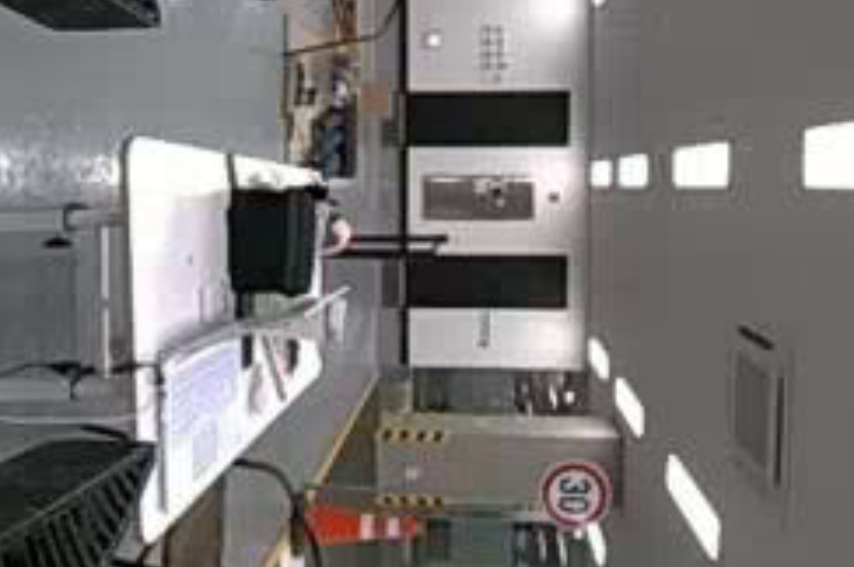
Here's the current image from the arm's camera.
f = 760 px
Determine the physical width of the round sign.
0.42 metres

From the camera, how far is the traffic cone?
4.73 metres

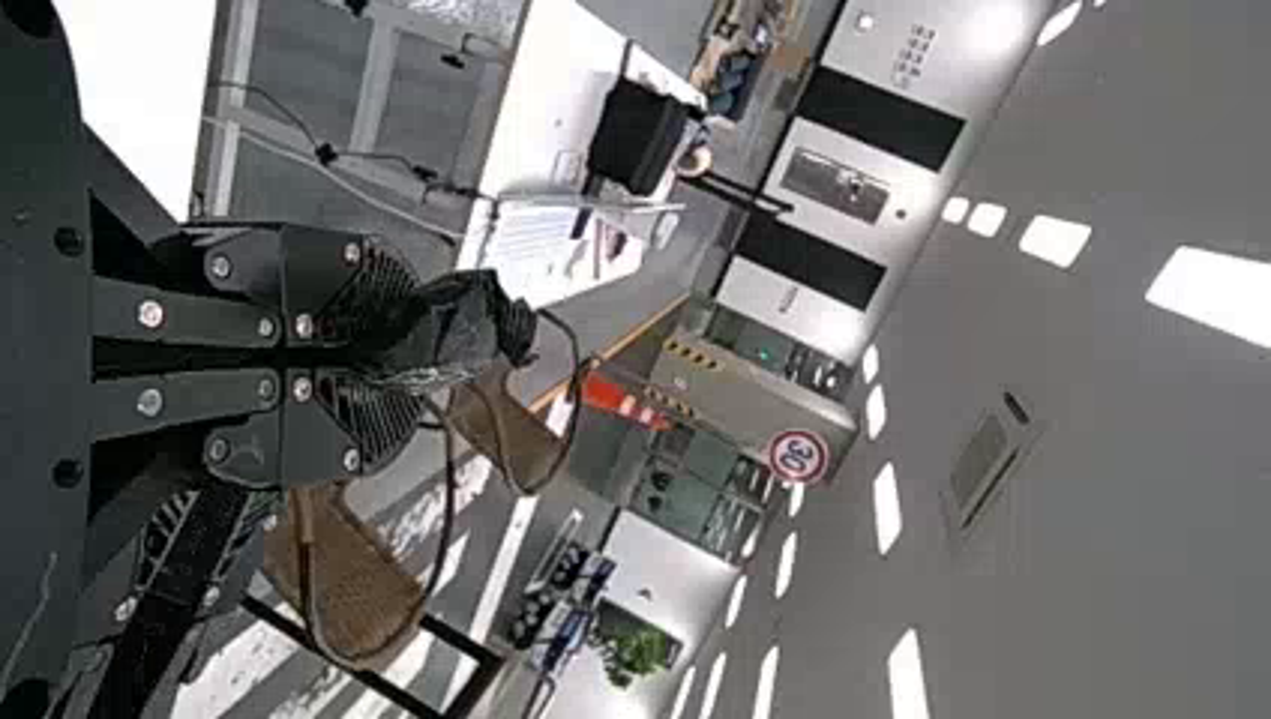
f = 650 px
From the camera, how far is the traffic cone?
4.99 metres

